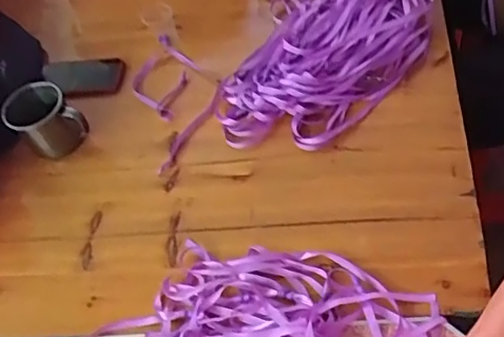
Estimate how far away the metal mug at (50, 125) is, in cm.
86.4
